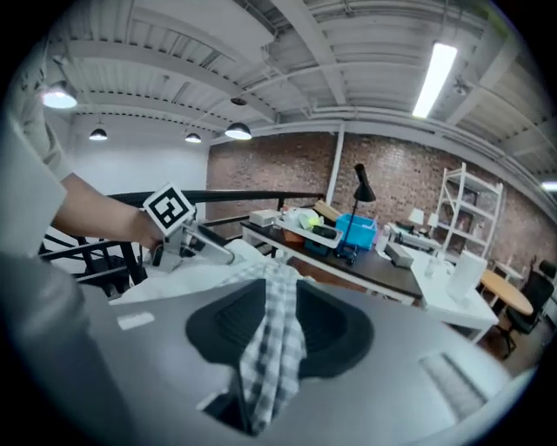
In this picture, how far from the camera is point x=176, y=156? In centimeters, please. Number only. 436.0
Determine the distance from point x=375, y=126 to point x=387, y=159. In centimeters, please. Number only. 71.1
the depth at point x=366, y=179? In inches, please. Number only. 23.6
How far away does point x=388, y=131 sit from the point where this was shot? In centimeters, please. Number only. 182.2
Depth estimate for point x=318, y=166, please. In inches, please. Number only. 110.1
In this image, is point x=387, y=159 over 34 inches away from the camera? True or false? true
